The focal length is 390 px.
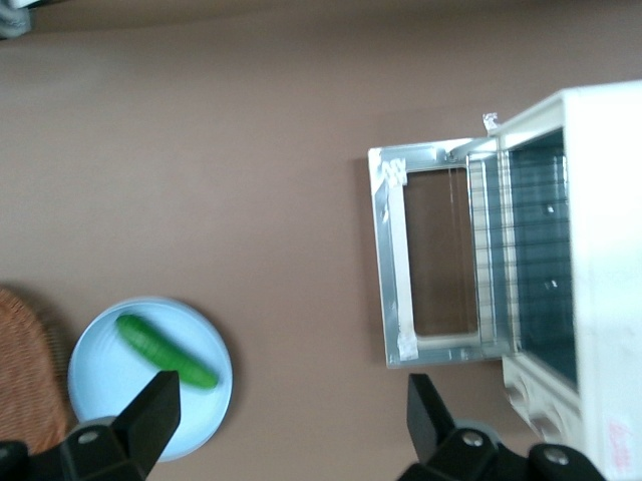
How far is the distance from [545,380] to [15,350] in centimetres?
69.1

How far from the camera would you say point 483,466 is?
0.085 meters

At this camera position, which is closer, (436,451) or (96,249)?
(436,451)

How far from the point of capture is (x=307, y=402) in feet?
1.832

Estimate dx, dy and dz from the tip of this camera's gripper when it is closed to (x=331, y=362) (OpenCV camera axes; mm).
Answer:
(18, 121, 400)

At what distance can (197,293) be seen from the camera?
0.551m

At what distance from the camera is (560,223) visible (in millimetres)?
483

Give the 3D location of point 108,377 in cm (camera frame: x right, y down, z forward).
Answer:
(-31.0, 19.5, 54.9)

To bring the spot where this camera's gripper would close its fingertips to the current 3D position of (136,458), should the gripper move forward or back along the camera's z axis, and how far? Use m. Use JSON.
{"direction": "back", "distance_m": 0.049}

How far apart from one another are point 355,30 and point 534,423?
21.06 inches

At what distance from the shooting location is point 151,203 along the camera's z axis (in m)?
0.546

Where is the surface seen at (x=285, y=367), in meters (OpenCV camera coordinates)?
(-0.058, 0.182, 0.556)

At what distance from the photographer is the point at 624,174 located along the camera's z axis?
32.7 cm

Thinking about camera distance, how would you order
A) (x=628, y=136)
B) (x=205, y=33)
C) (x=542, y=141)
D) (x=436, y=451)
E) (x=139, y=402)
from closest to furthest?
(x=436, y=451)
(x=139, y=402)
(x=628, y=136)
(x=542, y=141)
(x=205, y=33)

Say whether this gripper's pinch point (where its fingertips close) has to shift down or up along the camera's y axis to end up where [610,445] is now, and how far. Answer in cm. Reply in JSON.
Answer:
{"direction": "down", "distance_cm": 12.9}

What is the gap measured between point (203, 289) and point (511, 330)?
1.388ft

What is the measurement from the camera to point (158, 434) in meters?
0.120

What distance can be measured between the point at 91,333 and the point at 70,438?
51.5 cm

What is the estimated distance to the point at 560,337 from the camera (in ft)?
1.621

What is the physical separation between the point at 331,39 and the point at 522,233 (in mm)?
366

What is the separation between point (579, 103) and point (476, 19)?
0.903 feet

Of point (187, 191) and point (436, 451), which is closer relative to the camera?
point (436, 451)

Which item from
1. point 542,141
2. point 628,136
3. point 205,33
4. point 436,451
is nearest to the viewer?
point 436,451

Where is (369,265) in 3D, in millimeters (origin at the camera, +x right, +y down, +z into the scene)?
(62, 34, 549)

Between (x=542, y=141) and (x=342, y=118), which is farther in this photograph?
(x=342, y=118)

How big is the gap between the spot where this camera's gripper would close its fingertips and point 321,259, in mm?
394

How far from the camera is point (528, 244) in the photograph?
494 millimetres
